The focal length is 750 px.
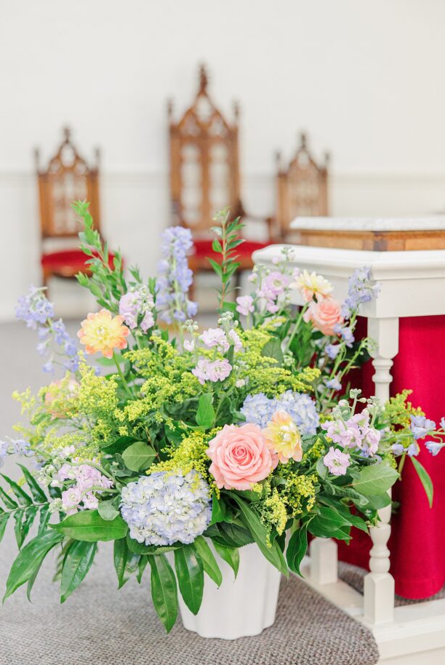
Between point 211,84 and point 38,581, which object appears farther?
point 211,84

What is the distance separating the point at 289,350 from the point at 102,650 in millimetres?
639

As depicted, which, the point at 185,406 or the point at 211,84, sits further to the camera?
the point at 211,84

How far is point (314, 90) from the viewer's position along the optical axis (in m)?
5.98

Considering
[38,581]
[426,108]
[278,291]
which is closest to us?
[278,291]

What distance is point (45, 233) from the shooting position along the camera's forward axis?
516cm

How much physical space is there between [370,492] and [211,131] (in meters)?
4.72

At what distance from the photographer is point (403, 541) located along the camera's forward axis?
4.92ft

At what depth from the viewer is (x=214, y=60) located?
5650 millimetres

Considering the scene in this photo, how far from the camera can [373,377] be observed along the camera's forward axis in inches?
55.5

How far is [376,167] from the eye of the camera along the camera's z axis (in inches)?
248

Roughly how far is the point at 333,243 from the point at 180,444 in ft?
2.48

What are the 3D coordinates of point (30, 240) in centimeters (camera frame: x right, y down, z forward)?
(-139, -67, 543)

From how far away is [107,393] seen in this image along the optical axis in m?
1.17

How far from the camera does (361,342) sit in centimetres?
145

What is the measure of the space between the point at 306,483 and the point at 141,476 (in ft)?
0.83

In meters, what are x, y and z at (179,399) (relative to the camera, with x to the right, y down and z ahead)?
(-0.07, 0.11, 1.19)

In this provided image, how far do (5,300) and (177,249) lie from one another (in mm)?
4359

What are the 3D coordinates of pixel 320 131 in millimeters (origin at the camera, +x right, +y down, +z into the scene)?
(781, -1605, 6021)

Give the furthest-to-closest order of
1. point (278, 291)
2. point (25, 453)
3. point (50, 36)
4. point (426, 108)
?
point (426, 108), point (50, 36), point (278, 291), point (25, 453)

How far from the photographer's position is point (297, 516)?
1214 millimetres

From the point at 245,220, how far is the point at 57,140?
1.46m

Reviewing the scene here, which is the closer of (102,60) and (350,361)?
(350,361)
